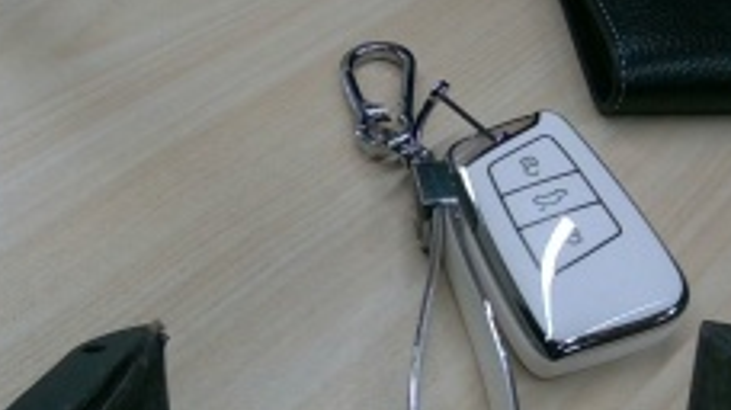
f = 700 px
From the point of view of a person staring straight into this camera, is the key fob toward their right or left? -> Left.
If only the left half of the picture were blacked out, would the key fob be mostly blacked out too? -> No.
